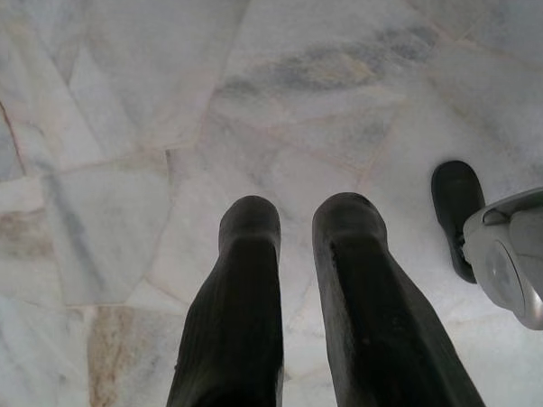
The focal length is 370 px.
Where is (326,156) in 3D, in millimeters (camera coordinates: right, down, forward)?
(92, -78, 619)

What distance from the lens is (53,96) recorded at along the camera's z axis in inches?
30.84

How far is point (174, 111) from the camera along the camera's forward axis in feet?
2.27

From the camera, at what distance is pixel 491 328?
57.4cm

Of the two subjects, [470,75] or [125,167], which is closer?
[470,75]

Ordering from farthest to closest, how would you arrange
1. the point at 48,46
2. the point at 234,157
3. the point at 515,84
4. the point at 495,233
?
the point at 48,46 > the point at 234,157 > the point at 515,84 > the point at 495,233

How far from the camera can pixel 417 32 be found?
56.6 cm

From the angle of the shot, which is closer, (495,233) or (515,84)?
(495,233)

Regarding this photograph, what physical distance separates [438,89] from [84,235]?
0.73 meters

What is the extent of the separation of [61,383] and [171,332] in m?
0.33

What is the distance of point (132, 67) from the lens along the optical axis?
28.12 inches

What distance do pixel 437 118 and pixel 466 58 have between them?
0.10 m

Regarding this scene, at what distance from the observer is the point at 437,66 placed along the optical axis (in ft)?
1.84

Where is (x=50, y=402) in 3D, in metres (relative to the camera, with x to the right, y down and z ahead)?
(-0.507, 0.456, 0.857)

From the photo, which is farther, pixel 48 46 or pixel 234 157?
pixel 48 46

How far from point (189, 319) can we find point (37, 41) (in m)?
0.94

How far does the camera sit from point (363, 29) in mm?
587

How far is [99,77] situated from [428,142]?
63.3 centimetres

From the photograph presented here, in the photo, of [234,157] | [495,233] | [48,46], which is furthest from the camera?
[48,46]

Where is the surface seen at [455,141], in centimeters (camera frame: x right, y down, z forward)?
(28.1, -9.5, 56.5)

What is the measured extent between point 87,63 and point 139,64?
0.427 feet

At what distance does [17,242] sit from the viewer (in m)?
0.84

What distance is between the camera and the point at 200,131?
0.68 metres
